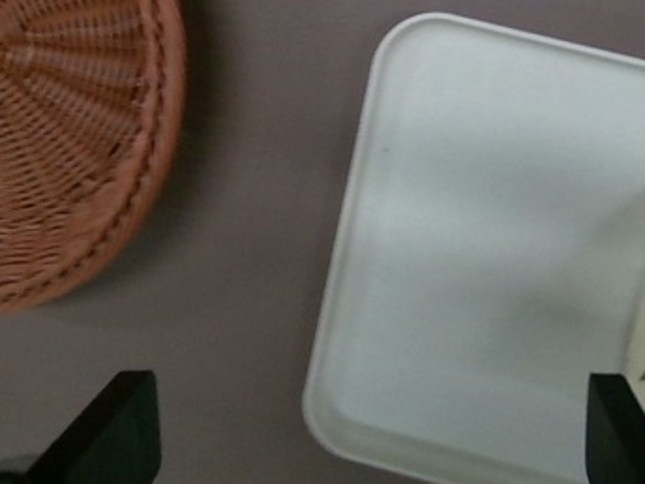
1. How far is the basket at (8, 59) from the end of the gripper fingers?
13.8 in.
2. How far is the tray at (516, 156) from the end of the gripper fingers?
9.5 in.
